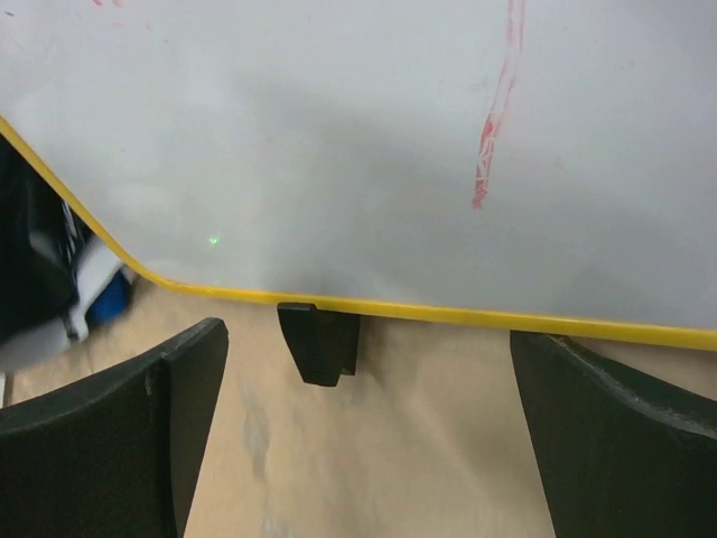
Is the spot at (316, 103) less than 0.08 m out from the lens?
no
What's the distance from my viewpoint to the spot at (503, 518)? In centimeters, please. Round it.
roughly 15 cm
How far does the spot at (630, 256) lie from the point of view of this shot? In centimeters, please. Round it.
roughly 10 cm
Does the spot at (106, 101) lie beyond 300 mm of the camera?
no
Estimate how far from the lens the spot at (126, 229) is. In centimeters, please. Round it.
roughly 17 cm
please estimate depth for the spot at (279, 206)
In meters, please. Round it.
roughly 0.13 m
